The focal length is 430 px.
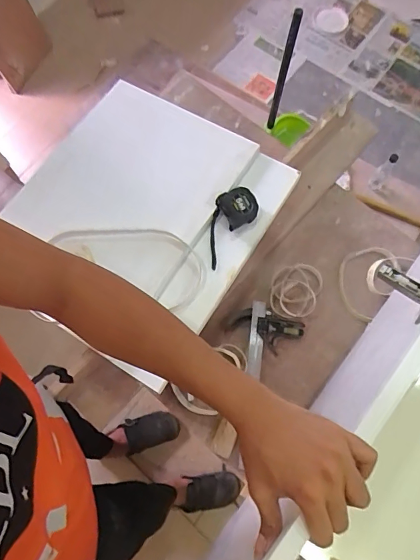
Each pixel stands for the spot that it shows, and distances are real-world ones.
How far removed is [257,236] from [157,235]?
187 mm

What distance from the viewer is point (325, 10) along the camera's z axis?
2.042 meters

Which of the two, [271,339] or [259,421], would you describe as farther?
[271,339]

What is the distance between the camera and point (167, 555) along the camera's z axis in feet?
4.489

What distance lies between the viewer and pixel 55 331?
72.6cm

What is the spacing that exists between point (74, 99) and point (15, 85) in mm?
256

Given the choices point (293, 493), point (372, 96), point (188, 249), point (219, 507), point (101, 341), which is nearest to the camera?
point (293, 493)

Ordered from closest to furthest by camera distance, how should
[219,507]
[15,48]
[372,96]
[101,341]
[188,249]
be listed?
[101,341]
[188,249]
[219,507]
[15,48]
[372,96]

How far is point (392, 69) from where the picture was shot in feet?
6.706

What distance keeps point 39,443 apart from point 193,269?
1.330 ft

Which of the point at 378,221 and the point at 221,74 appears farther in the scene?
the point at 221,74

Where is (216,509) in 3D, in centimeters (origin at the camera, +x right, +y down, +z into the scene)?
(2.1, 75.8, 141.0)

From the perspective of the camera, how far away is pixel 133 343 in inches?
17.83

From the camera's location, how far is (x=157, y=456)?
1.458 meters

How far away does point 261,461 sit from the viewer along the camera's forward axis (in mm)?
418

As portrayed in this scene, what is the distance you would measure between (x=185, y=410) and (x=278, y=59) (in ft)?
6.203

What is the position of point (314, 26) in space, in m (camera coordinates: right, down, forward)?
(0.515, -1.253, 2.105)

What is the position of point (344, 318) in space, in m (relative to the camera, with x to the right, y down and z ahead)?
(0.270, 0.077, 0.857)

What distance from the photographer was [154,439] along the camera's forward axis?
148.2cm

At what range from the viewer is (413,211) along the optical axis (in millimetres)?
1793

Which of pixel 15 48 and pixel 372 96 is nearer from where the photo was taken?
pixel 15 48

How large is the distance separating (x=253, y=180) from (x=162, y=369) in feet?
1.575

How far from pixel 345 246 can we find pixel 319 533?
0.615 metres
